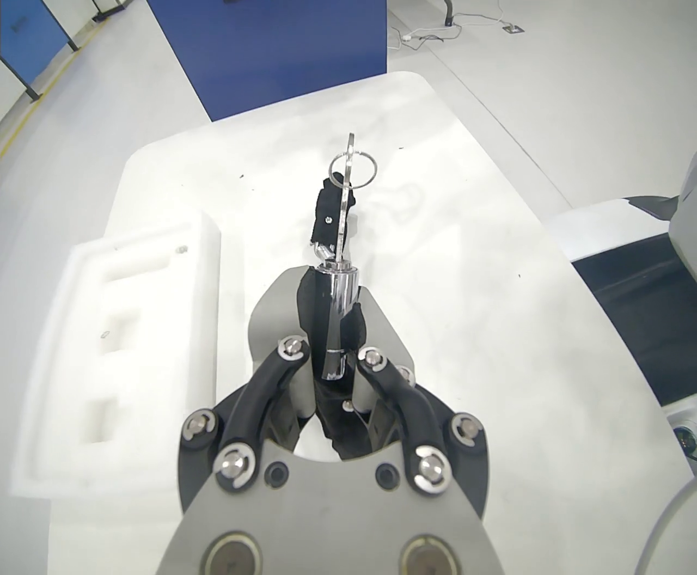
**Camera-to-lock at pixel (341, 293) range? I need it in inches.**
4.3

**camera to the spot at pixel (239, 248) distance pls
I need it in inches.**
13.8

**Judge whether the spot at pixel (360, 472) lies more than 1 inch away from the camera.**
Yes.

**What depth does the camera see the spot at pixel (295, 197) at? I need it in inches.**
14.9

